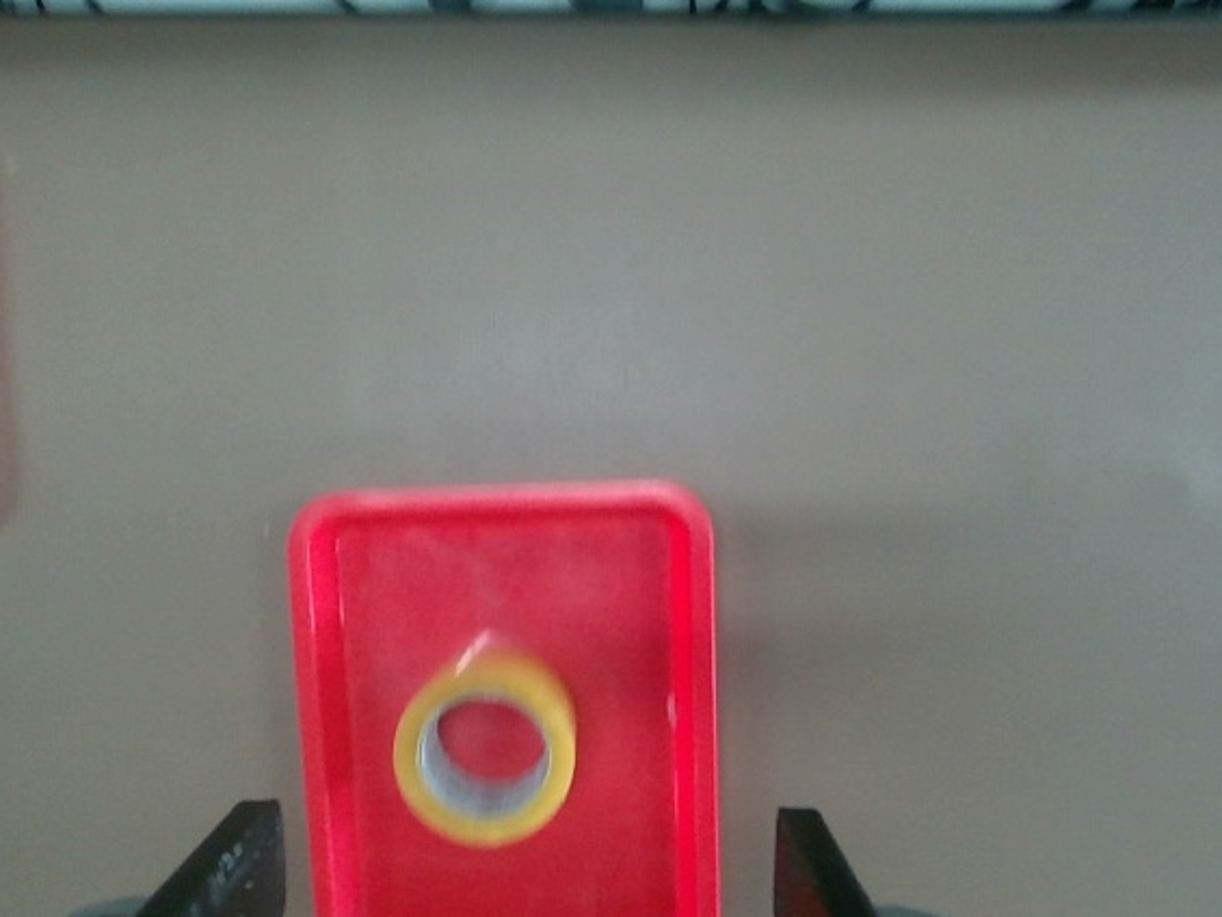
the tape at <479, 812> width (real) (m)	0.110
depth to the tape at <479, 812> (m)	0.525
